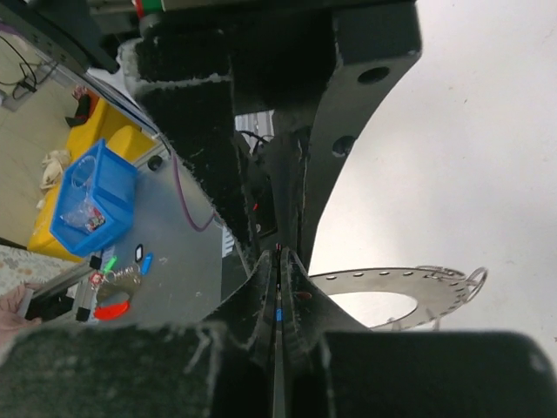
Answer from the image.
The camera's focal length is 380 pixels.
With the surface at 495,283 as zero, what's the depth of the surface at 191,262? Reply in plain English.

11.9 inches behind.

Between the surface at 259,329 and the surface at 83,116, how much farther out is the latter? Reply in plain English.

116.7 inches more distance.

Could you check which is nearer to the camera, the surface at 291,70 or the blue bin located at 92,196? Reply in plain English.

It's the surface at 291,70.

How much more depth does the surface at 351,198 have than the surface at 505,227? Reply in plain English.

Approximately 5.5 inches.

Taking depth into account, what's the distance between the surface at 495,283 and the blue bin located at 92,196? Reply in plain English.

Somewhere around 29.4 inches.

